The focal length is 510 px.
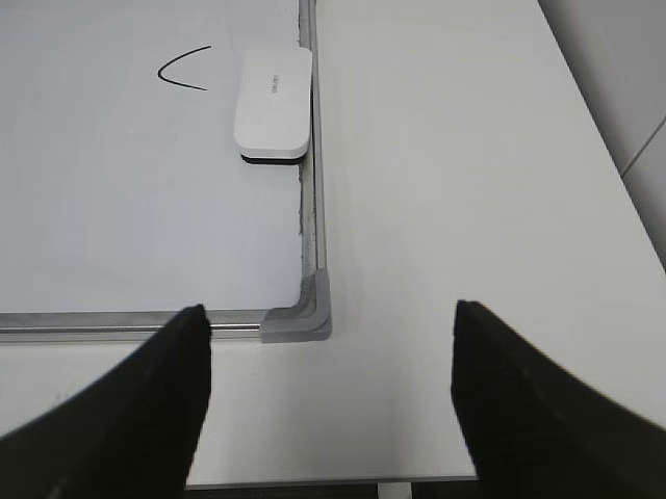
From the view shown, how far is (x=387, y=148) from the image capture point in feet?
1.469

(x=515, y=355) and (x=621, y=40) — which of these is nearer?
(x=515, y=355)

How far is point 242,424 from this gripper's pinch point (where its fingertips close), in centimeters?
21.2

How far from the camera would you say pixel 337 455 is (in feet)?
0.981

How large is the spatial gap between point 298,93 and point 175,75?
4.75 inches

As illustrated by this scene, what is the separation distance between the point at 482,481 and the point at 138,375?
0.069 m

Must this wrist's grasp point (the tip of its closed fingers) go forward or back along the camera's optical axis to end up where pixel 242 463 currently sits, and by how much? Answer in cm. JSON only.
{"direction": "forward", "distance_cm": 17.2}

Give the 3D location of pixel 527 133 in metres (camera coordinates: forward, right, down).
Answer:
(0.471, 0.176, -0.089)

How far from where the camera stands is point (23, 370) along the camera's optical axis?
31.4 centimetres

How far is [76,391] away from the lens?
1.015 ft

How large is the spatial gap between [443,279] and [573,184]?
0.157 metres

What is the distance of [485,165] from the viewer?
1.455 feet

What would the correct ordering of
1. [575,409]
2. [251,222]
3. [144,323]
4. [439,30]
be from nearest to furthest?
[575,409] → [144,323] → [251,222] → [439,30]

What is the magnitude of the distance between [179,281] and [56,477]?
30.4 cm

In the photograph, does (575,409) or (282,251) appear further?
(282,251)

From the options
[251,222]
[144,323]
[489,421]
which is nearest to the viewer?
[489,421]

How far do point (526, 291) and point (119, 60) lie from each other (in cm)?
41.5

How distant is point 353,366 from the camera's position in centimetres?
33.1

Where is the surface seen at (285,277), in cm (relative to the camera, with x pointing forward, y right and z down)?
(36.2, -3.5, 3.3)

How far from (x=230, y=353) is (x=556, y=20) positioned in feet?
1.745

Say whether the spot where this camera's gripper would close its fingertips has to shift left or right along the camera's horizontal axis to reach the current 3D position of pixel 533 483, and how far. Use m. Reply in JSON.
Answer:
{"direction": "right", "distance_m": 0.031}

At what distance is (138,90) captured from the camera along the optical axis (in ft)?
1.524

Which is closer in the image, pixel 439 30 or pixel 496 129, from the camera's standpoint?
pixel 496 129

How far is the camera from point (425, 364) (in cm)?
33.6

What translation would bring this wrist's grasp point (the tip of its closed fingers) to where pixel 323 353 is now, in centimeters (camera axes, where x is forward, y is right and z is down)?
(21.3, -0.7, 5.5)

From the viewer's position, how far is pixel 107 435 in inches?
2.77

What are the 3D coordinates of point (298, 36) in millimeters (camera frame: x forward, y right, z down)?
(529, -38, -200)
